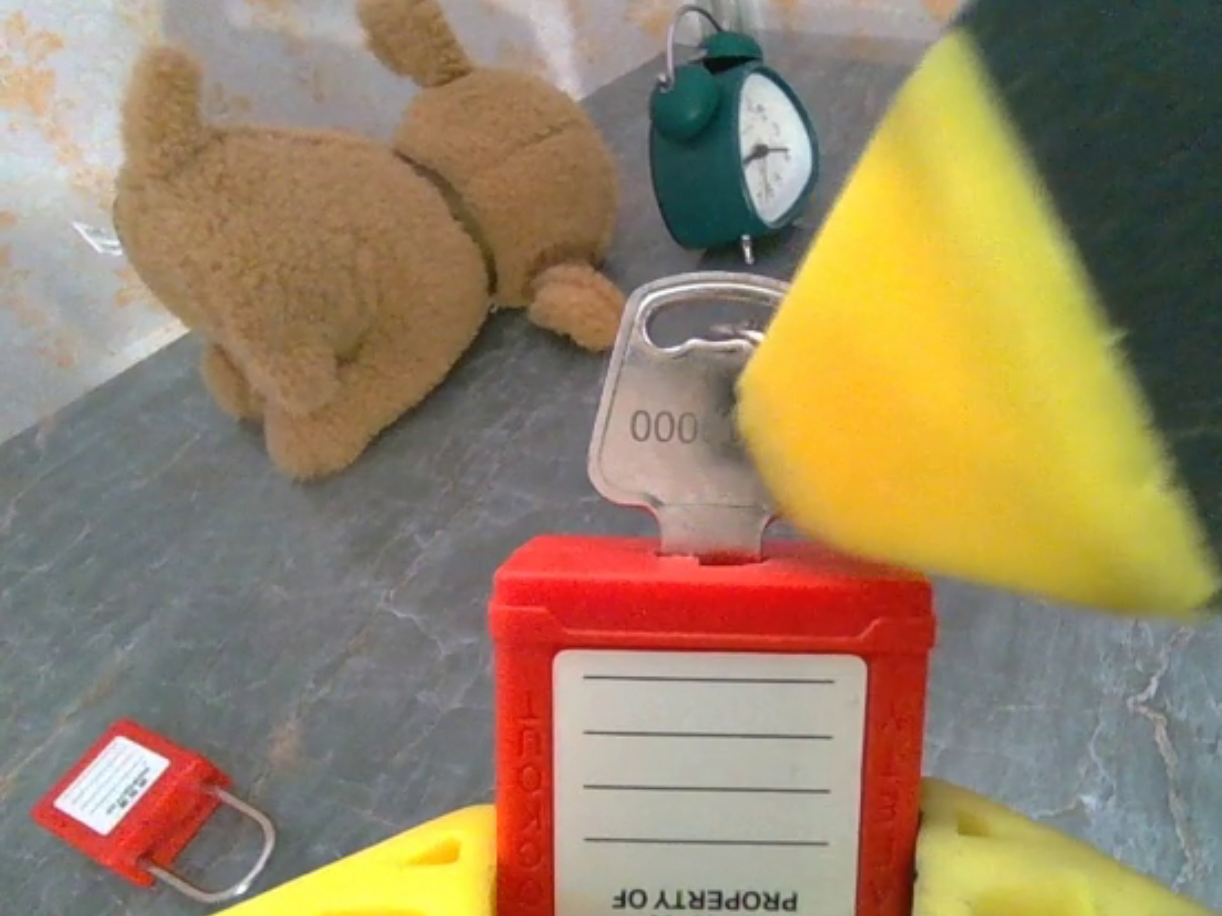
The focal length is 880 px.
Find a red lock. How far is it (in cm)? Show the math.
Location: (713, 719)
Opposite edges: (497, 788), (916, 799)
Apparent span = √((916 − 497)² + (799 − 788)²) = 419 px
Physical span ≈ 3.6 cm
Depth = focal length × physical span ÷ apparent span = 880 × 3.6 ÷ 419 = 7.6 cm
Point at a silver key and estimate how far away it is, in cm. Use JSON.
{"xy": [668, 458], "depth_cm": 8.3}
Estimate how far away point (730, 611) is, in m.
0.07
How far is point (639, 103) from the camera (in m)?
0.65
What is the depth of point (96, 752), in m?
0.29
